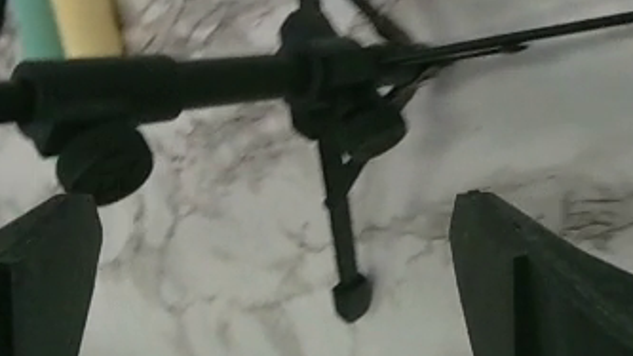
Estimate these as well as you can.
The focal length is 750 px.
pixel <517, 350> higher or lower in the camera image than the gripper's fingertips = Lower.
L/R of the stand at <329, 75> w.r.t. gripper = Right.
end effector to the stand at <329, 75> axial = 73 millimetres.
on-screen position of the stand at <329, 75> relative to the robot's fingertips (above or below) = Above.
